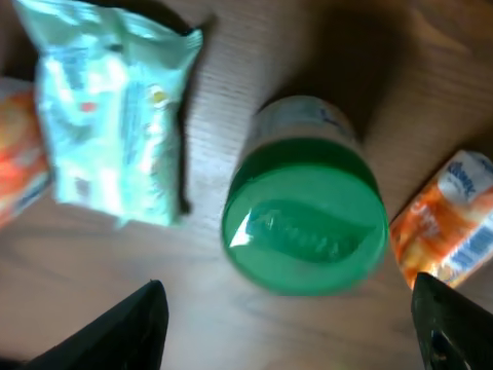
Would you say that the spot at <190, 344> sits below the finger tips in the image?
Yes.

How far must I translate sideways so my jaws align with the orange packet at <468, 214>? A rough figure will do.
It's 9 cm to the right.

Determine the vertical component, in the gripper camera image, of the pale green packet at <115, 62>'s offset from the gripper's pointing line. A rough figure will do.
I'd say 6 cm up.

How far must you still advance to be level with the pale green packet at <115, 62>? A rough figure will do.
Approximately 10 cm.

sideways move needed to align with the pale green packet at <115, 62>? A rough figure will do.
8 cm to the left to line up with the pale green packet at <115, 62>.

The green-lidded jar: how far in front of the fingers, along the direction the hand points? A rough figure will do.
Approx. 4 cm.

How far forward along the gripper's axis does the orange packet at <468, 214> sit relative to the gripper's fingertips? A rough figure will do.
Estimated 7 cm.

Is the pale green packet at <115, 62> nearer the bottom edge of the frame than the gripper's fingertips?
No.

